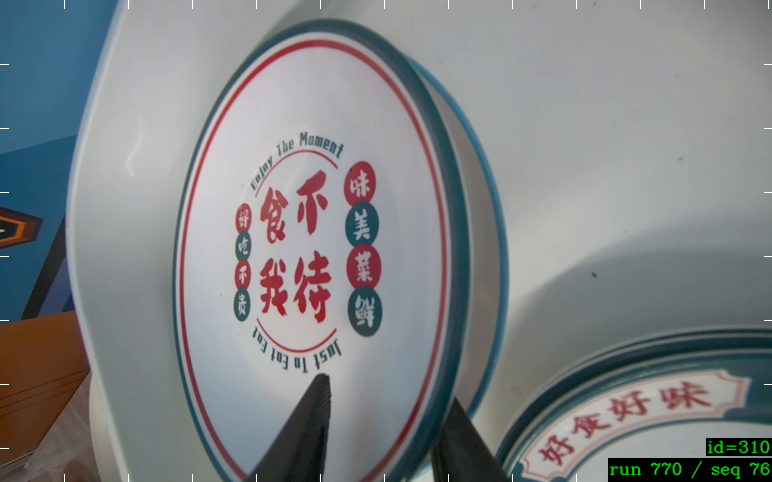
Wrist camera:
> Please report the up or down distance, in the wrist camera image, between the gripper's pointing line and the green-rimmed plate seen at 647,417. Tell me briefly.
Roughly 0.5 inches down.
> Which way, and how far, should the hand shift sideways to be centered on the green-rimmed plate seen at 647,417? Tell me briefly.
3.9 inches to the right to line up with the green-rimmed plate seen at 647,417.
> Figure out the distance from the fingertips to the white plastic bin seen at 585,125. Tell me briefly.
It's 5.2 inches.
